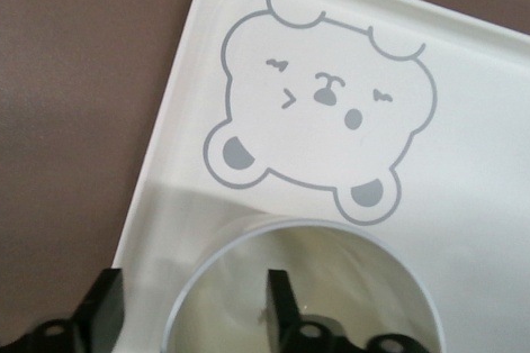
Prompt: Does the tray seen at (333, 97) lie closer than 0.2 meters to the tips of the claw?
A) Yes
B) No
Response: A

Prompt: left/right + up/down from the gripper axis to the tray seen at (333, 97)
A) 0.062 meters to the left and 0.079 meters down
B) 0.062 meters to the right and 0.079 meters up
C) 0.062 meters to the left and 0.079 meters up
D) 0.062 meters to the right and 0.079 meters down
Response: B

